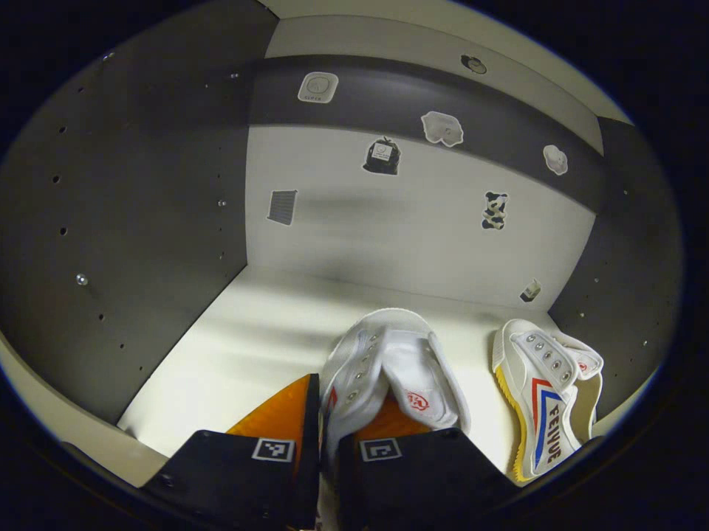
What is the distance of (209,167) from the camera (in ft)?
0.561

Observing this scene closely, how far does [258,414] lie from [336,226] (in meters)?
0.240

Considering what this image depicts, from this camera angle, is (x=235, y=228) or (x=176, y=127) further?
(x=235, y=228)

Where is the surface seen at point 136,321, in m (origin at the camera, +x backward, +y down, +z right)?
(-0.111, 0.046, -0.154)

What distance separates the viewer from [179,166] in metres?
0.131

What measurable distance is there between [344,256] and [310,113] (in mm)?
204

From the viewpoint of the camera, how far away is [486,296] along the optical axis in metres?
0.316

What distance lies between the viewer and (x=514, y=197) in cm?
23.5

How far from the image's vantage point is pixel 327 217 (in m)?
0.276

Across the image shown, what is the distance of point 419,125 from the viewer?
0.673ft

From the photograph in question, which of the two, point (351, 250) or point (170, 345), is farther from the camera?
point (351, 250)

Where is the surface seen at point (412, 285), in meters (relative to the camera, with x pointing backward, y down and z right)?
(-0.315, 0.030, 0.080)

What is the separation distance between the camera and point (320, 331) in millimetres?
226

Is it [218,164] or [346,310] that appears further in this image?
[346,310]

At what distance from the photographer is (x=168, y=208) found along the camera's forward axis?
0.440 feet

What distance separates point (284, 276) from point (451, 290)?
0.768 ft

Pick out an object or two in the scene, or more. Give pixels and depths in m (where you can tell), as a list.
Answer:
- cabinet shelf [239, 346]: 0.184 m
- white shoe [394, 369]

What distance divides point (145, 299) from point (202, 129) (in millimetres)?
167
